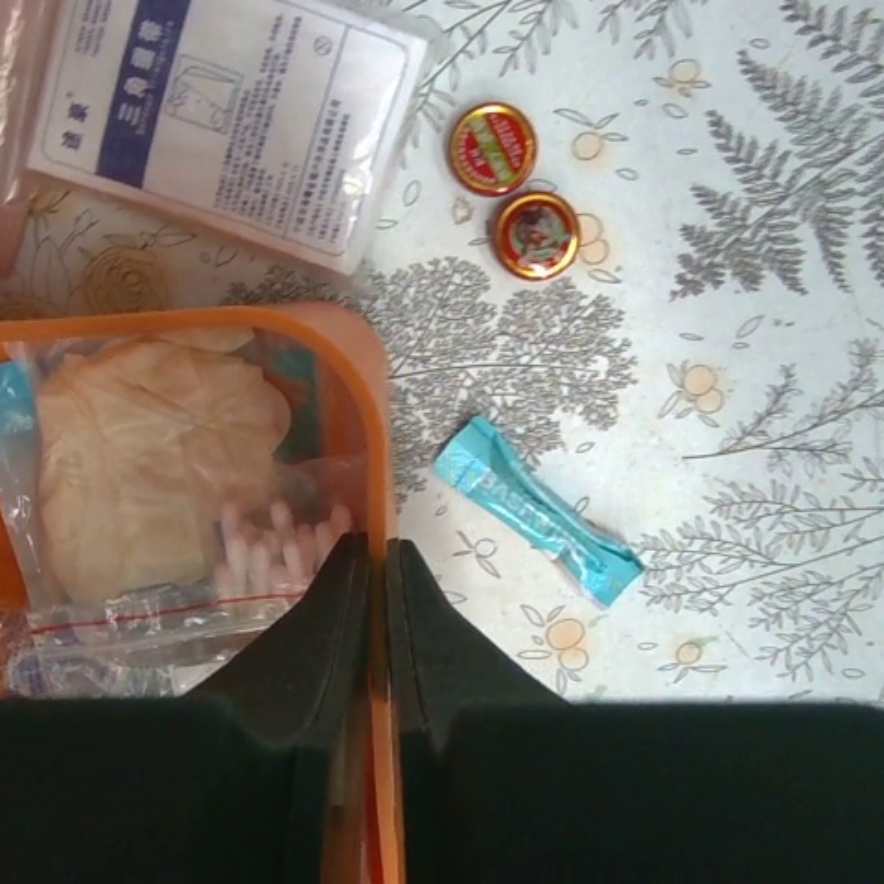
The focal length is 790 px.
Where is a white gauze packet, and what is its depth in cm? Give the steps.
Pixel: (216, 111)
Edges: (51, 48), (391, 151)
Size in pixels = √((391 − 51)² + (151 − 48)²) = 355 px
Actual size ≈ 9.5 cm
Distance from the camera = focal length × actual size / size in pixels = 790 × 9.5 / 355 = 21.1 cm
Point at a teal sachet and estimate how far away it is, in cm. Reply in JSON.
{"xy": [538, 511], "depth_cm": 25.4}
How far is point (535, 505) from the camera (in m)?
0.25
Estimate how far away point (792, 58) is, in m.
0.23
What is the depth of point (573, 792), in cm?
3.2
